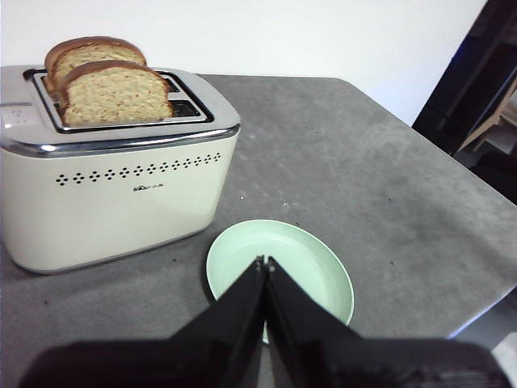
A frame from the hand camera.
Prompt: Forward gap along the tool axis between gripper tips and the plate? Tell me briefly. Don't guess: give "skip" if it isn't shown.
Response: 347 millimetres in the pointing direction.

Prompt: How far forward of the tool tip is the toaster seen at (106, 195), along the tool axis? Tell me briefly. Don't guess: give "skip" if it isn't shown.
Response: Still 223 millimetres.

